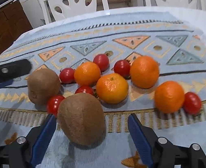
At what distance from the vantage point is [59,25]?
459 mm

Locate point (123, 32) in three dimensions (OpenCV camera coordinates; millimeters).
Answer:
(49, -121, 280)

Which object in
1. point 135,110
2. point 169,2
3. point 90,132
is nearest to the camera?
point 90,132

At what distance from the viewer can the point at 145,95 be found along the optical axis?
0.175 metres

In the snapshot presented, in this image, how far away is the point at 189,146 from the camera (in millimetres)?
115

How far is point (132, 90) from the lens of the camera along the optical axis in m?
0.185

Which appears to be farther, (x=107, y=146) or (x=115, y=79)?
(x=115, y=79)

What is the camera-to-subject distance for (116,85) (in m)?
0.161

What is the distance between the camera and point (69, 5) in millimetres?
561

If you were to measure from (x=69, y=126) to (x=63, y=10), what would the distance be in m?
0.658

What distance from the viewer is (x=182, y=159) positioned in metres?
0.058

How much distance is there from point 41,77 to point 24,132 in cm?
9.8

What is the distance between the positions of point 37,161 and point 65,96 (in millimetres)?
145

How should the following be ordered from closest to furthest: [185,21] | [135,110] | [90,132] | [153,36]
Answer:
1. [90,132]
2. [135,110]
3. [153,36]
4. [185,21]

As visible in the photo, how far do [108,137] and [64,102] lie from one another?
69 mm

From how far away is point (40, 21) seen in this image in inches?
64.55

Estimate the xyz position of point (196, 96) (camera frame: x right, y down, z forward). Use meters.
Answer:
(0.122, 0.016, 0.129)

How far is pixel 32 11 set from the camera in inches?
58.59

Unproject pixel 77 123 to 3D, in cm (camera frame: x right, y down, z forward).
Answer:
(-2.5, 3.9, 12.2)

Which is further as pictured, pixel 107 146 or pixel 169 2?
pixel 169 2

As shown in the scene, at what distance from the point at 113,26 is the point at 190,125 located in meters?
0.289

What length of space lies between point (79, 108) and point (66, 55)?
17.7cm

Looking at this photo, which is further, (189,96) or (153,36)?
(153,36)
